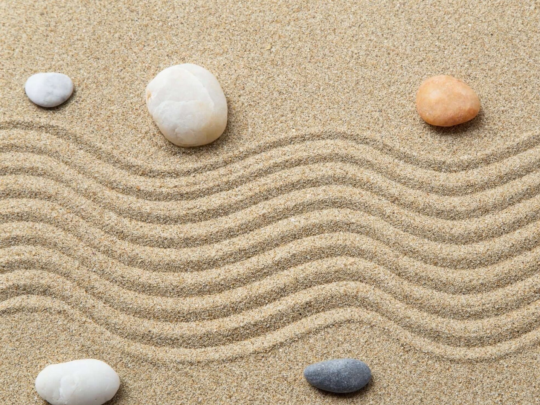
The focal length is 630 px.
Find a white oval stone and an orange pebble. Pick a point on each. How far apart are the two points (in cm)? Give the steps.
White oval stone: at (77, 384), depth ≈ 27.5 cm
Orange pebble: at (447, 101), depth ≈ 29.4 cm
Offset across the image ≈ 20.7 cm
Depth offset = 29.4 - 27.5 = 1.9 cm
Total distance = √(offset across the image² + depth offset²) = √(20.7² + 1.9²) = 20.8 cm
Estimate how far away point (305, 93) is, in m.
0.307
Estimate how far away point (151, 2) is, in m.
0.313
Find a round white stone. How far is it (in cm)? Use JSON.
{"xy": [187, 105], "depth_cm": 29.2}
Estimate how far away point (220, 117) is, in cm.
29.6
